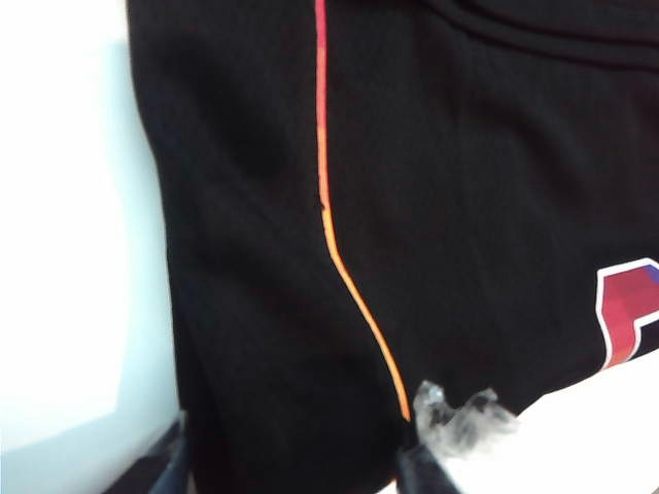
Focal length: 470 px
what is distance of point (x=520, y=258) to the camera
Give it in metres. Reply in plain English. The depth of point (x=520, y=258) is 0.169 m.
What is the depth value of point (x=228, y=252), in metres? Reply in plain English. Point (x=228, y=252) has a depth from the camera of 0.111 m.
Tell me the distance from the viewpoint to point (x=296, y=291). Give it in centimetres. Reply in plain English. From the viewpoint of this photo, point (x=296, y=291) is 11.9 cm away.
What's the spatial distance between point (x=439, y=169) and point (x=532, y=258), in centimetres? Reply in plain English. The straight-line distance between point (x=439, y=169) and point (x=532, y=258) is 5.3 cm.
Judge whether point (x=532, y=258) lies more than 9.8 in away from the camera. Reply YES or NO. NO
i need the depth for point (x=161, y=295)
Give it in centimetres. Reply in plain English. From where the picture was taken, point (x=161, y=295) is about 11.2 cm away.
